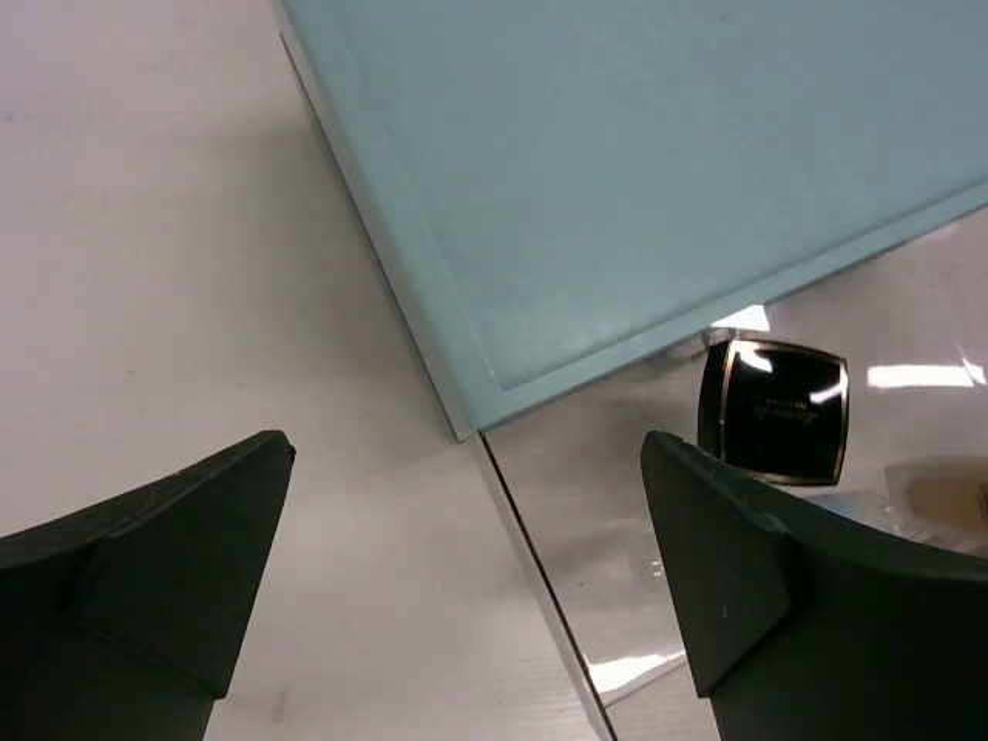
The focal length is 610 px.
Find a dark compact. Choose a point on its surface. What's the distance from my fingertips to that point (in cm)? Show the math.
Where the fingertips would meet: at (474, 445), depth ≈ 14.9 cm
Dark compact: at (774, 397), depth ≈ 27.8 cm
Forward = object depth − fingertip depth = 27.8 − 14.9 = 12.9 cm
Right of the fingertips ≈ 13.3 cm
Down from the fingertips ≈ -0.8 cm
Total distance = √(forward² + right² + down²) = √(12.9² + 13.3² + (-0.8)²) = 18.5 cm
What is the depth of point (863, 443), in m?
0.394
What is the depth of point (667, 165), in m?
0.230
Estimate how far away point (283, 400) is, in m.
0.357
